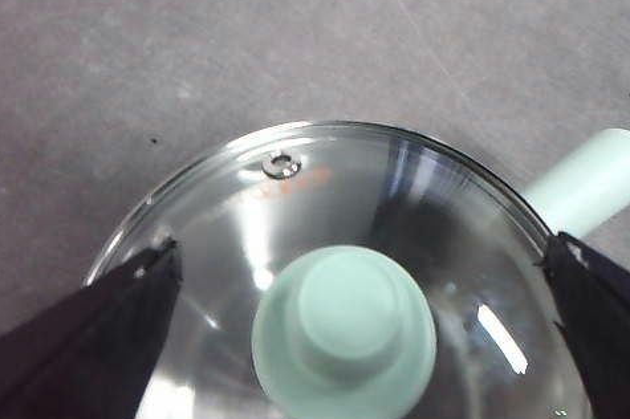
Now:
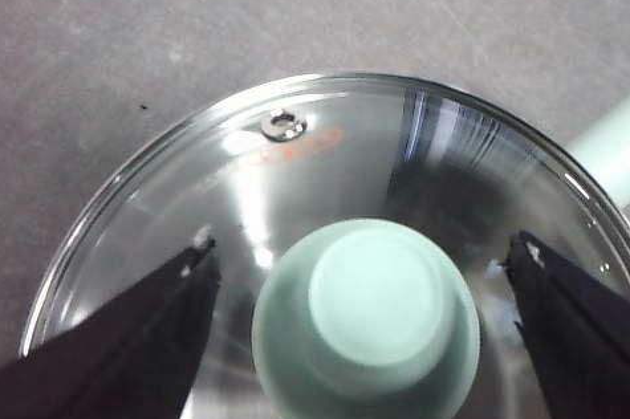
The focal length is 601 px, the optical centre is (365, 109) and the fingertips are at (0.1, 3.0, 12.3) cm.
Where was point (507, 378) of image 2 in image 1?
[469, 379]
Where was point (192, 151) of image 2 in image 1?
[203, 185]
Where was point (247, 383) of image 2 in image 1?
[248, 393]
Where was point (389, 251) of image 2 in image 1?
[362, 270]
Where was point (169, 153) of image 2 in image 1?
[184, 186]
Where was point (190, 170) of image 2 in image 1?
[200, 201]
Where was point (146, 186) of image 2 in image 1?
[164, 214]
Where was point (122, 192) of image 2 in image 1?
[146, 219]
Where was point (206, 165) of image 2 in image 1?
[214, 197]
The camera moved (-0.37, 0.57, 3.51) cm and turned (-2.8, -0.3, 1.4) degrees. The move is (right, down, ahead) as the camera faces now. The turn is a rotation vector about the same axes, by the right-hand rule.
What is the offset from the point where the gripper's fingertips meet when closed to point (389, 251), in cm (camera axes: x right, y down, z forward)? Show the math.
In image 1: (362, 270)
Lens distortion: small
With the camera's turn undone = (362, 270) rotated by (2.8, 0.3, -1.4) degrees = (369, 239)
Parallax in x = 369 - 389 = -20 px
Pixels from centre = 369 - 365 = 4 px
Depth = (focal length * move right - pixels from centre * move ahead) / parallax = (601 * (-0.37) - 4 * 3.51) / (-20) = (-222.37 - 14.04) / (-20) = -236.41 / (-20) = 11.8 cm
Right of the camera = (x - centre x) * depth / focal length = (389 - 365) * 11.8 / 601 = 0.5 cm
Down from the camera = (y - centre y) * depth / focal length = (251 - 109) * 11.8 / 601 = 2.8 cm
From the fingertips = (right, down, depth) - fingertips = (0.5, 2.8, 11.8) - (0.1, 3.0, 12.3) = (0.4, -0.2, -0.5) cm
Between the fingers? yes
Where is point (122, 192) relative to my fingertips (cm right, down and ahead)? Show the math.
In image 1: (146, 219)
Lens distortion: small
With the camera's turn undone = (146, 219) rotated by (2.8, 0.3, -1.4) degrees = (154, 194)
Parallax in x = 154 - 122 = 32 px
Pixels from centre = 154 - 365 = -211 px
Depth = (focal length * move right - pixels from centre * move ahead) / parallax = (601 * (-0.37) - (-211) * 3.51) / 32 = (-222.37 - (-740.61)) / 32 = 518.24 / 32 = 16.2 cm
Right of the camera = (x - centre x) * depth / focal length = (122 - 365) * 16.2 / 601 = -6.6 cm
Down from the camera = (y - centre y) * depth / focal length = (192 - 109) * 16.2 / 601 = 2.2 cm
From the fingertips = (right, down, depth) - fingertips = (-6.6, 2.2, 16.2) - (0.1, 3.0, 12.3) = (-6.7, -0.8, 3.9) cm
Between the fingers? no
